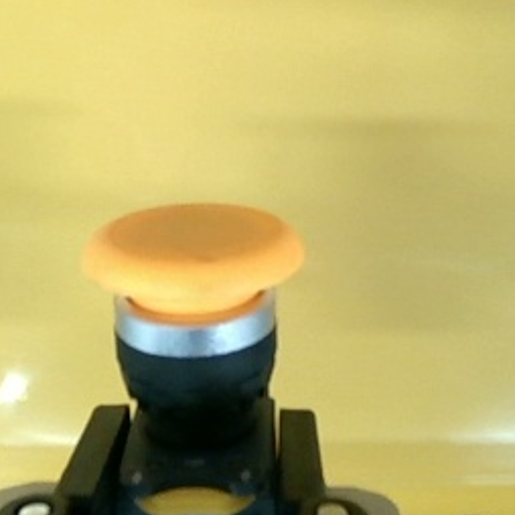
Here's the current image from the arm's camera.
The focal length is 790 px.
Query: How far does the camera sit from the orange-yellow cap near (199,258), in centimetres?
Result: About 13.6 centimetres from the camera.
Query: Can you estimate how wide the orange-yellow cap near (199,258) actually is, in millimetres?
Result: 39 millimetres
